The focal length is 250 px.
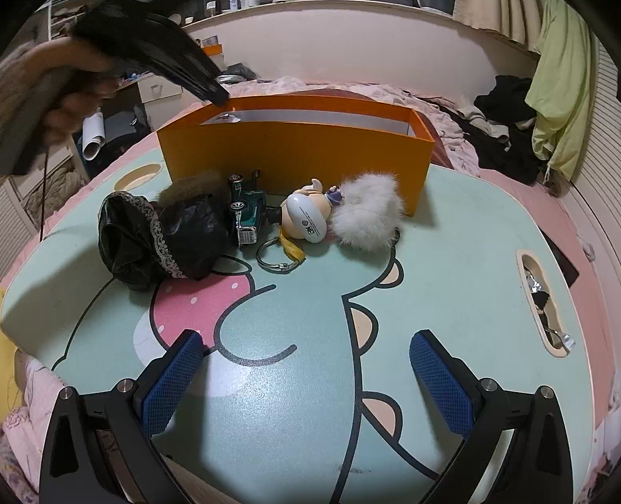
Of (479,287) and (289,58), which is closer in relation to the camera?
(479,287)

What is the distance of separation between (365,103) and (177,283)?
0.850 ft

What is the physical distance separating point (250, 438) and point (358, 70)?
1463 mm

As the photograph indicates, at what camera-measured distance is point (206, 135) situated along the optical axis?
0.173 meters

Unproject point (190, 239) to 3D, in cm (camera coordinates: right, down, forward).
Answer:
(-6.8, -0.8, 12.9)

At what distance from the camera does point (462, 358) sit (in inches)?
4.72

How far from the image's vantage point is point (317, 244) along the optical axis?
0.174 metres

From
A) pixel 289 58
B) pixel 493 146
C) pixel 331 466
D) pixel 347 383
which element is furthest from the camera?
pixel 289 58

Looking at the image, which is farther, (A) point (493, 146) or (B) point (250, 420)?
(A) point (493, 146)

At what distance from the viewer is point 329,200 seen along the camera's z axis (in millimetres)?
162

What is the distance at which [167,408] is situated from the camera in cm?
6.6

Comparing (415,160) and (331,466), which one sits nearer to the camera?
(331,466)

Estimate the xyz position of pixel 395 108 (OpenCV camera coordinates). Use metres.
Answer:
(0.097, -0.164, 0.236)

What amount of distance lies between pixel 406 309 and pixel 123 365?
177 mm

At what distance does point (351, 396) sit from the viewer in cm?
10.6

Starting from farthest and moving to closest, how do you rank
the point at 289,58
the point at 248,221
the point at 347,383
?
the point at 289,58, the point at 248,221, the point at 347,383

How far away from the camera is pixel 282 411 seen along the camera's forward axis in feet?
0.322

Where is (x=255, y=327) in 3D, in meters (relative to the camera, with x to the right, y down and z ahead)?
(-0.030, 0.041, 0.128)

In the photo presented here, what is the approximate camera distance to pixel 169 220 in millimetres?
126

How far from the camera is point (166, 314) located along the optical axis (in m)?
0.127

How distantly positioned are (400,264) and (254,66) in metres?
1.417

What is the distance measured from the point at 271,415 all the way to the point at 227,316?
0.197ft

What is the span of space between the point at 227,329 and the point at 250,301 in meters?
0.022
